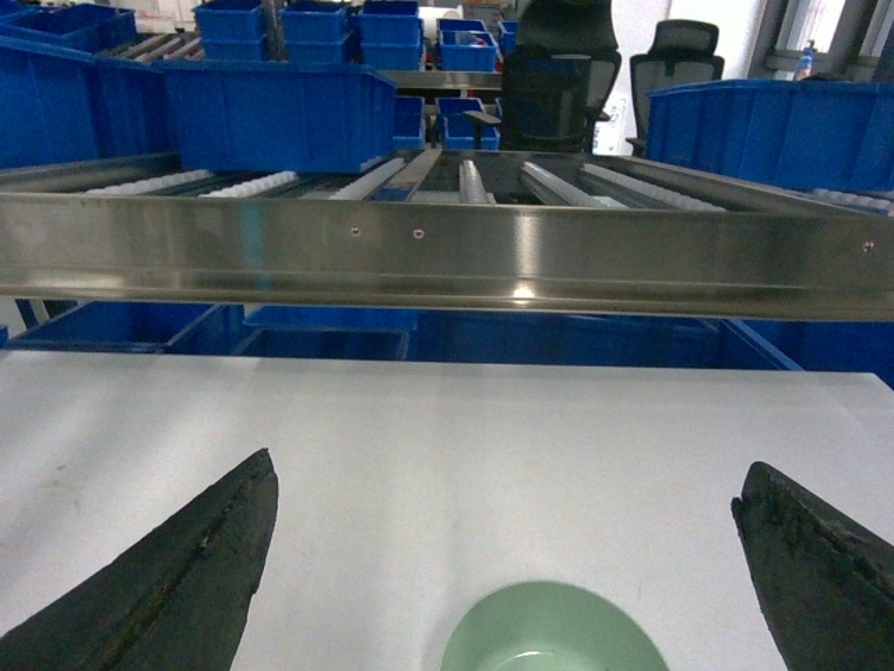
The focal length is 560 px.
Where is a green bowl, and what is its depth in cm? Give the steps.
Location: (555, 633)
Edges: (456, 626), (639, 626)
Size in pixels = 639 - 456 = 183 px
Real size: about 10.7 cm
Depth = focal length * real size / size in pixels = 560 * 10.7 / 183 = 32.7 cm
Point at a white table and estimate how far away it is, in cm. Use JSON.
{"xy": [447, 462], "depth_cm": 48.4}
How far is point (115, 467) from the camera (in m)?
0.460
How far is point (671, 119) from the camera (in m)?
1.235
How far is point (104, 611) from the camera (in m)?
0.063
